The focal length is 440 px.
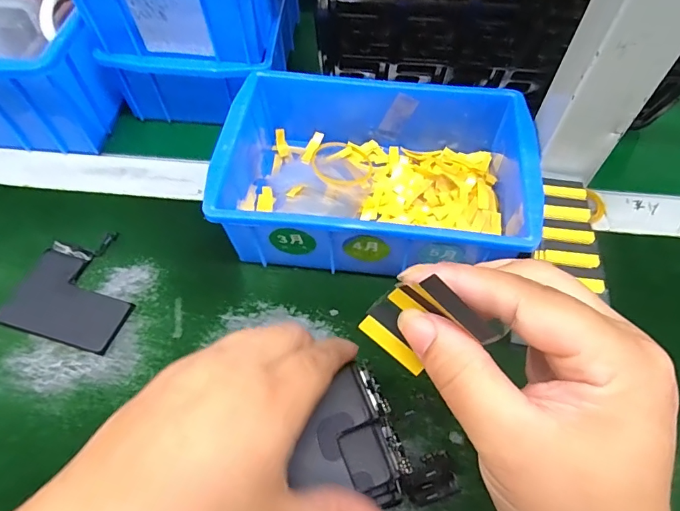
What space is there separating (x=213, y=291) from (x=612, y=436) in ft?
0.81

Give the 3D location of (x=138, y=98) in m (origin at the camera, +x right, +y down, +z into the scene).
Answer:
(-0.165, -0.128, 0.376)

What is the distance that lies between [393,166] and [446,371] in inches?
8.96

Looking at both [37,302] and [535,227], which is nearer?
[535,227]

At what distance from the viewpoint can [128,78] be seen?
35.9 cm

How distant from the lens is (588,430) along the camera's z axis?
0.387ft

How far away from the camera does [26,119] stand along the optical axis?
354mm

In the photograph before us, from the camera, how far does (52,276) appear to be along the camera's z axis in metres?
0.30

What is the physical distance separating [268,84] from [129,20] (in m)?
0.10

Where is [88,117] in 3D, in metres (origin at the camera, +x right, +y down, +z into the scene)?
(-0.191, -0.105, 0.352)

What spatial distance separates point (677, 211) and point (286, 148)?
316mm

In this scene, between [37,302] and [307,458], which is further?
[37,302]

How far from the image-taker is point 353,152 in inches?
13.78

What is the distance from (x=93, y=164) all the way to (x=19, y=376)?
0.17 metres

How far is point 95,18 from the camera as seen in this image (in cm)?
31.8

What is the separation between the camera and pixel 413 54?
1.115ft

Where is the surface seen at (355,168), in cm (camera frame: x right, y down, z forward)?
(1.3, -6.7, 34.0)

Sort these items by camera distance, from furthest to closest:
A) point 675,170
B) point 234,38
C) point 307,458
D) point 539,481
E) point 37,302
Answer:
1. point 675,170
2. point 234,38
3. point 37,302
4. point 307,458
5. point 539,481

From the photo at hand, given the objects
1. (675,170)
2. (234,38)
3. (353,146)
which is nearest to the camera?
(234,38)

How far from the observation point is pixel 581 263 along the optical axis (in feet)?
0.79

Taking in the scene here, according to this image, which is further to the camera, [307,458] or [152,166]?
[152,166]

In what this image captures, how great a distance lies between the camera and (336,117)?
1.165ft
